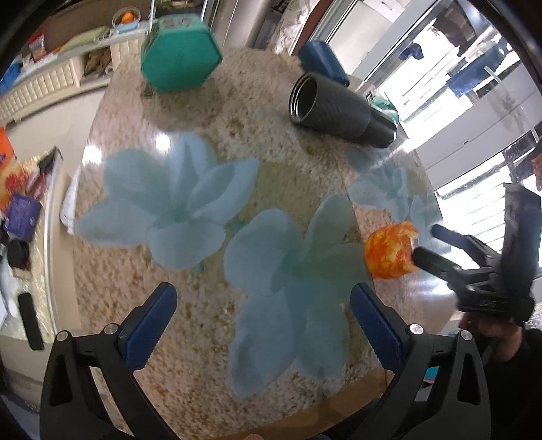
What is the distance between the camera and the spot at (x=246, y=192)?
Approximately 21.3 centimeters

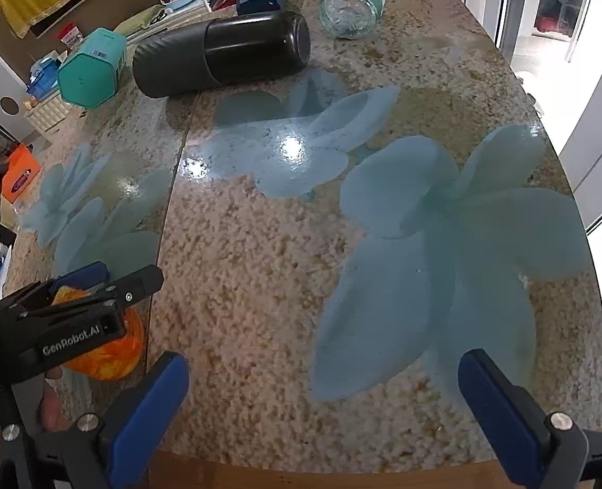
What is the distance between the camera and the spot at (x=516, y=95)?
Approximately 22.2 centimeters

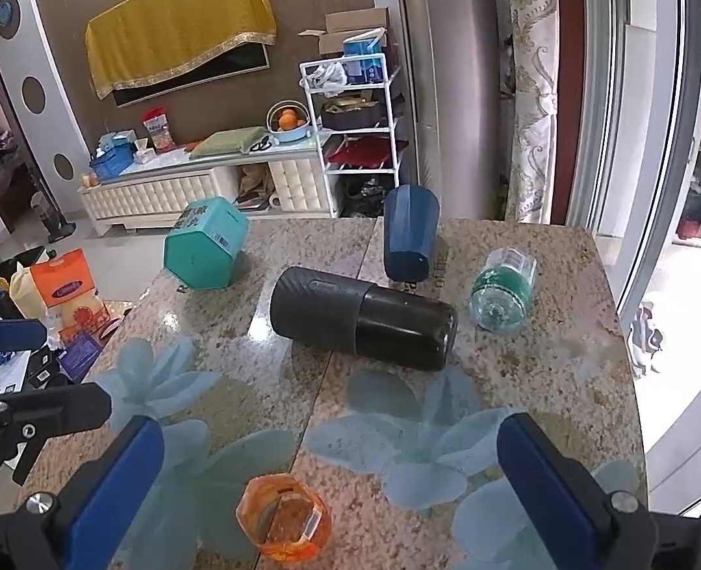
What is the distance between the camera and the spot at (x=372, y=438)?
Approximately 34.1 centimeters

